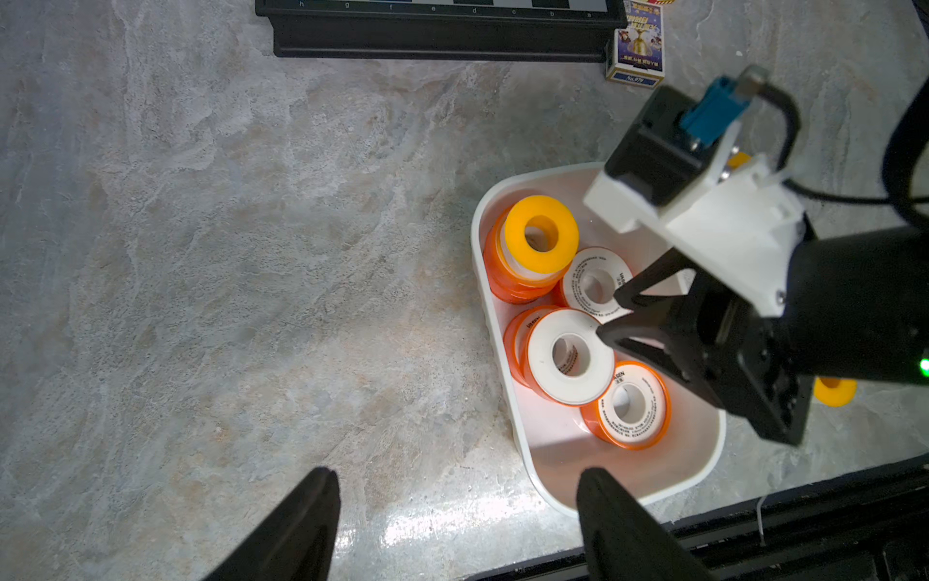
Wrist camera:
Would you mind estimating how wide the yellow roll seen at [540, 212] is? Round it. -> 6cm
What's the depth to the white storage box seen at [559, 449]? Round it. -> 29cm
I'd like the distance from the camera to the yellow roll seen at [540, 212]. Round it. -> 25cm
